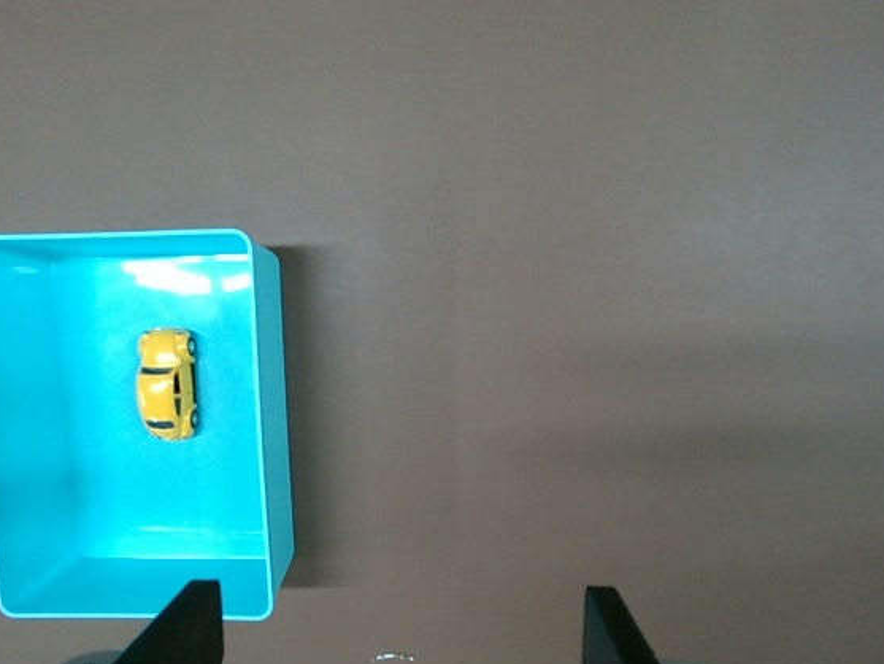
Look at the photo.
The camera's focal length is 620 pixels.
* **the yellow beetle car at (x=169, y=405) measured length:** 10.2 centimeters.
